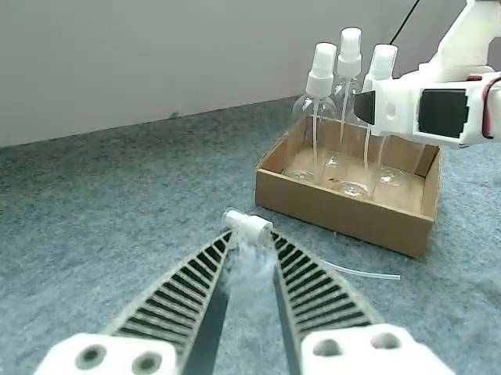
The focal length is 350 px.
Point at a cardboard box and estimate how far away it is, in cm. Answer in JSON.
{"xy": [378, 220], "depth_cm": 29.2}
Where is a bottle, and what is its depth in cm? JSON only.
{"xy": [314, 111], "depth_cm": 32.5}
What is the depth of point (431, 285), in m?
0.276
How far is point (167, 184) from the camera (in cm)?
36.2
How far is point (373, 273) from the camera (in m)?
0.281
